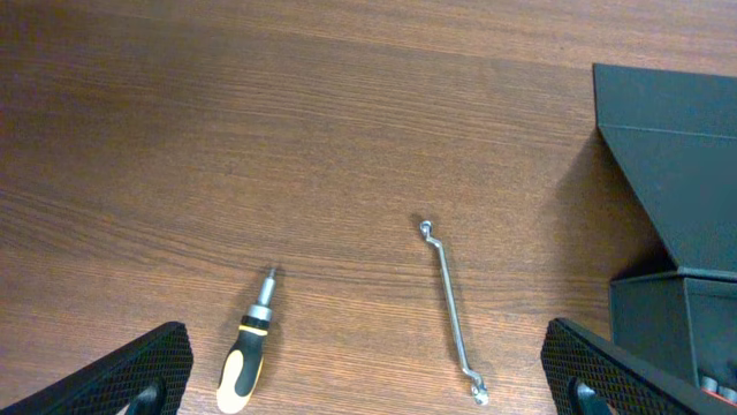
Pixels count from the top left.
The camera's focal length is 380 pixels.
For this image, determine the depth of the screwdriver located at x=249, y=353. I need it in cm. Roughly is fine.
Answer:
I'd say 30 cm.
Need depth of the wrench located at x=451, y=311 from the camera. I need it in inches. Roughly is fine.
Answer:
Maybe 13 in.
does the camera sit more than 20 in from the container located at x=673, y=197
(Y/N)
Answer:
N
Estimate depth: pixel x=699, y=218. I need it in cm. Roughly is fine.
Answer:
31 cm or so.
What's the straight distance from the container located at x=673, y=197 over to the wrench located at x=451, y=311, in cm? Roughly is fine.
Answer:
It's about 22 cm.
